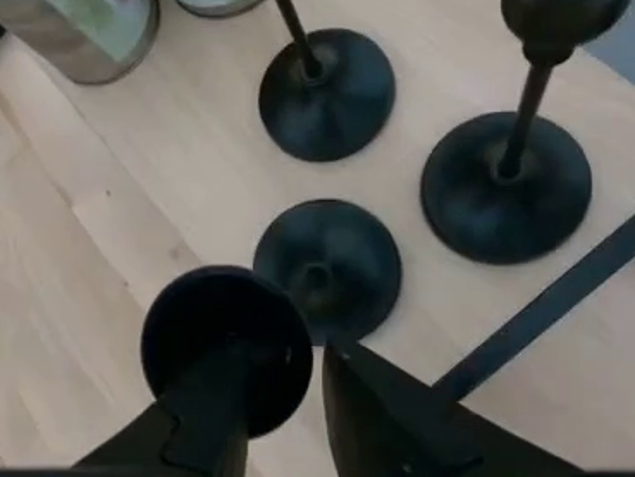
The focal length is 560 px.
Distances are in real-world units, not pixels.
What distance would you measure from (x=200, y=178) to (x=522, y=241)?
160mm

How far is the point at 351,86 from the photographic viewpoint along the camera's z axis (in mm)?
275

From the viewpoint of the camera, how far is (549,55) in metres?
0.141

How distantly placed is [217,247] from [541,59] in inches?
7.23

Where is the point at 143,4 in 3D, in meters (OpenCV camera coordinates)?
(-0.097, -0.130, 0.300)

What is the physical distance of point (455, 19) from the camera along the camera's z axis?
0.935 ft

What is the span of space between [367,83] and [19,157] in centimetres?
38.6

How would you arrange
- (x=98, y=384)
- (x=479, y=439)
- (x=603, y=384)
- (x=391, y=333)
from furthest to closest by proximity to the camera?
1. (x=98, y=384)
2. (x=603, y=384)
3. (x=391, y=333)
4. (x=479, y=439)

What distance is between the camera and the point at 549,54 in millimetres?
141

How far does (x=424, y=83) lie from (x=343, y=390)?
221mm

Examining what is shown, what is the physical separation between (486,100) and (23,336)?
42.2 centimetres

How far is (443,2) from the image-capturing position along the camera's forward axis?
0.945 feet

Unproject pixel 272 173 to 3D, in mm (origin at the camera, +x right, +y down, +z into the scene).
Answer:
(-24, -34, 289)

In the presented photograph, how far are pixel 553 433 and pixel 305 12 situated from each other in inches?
11.82

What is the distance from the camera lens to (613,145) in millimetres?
259

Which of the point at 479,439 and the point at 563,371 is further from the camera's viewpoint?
the point at 563,371

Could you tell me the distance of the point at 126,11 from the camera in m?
0.289

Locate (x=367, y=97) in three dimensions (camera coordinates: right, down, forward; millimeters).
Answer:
(23, -68, 277)

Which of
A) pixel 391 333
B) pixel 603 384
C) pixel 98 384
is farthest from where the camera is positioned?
pixel 98 384

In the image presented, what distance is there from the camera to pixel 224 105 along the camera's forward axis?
302mm

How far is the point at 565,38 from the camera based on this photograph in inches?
5.06

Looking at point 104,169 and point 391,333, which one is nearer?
point 391,333

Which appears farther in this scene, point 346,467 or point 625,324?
point 625,324
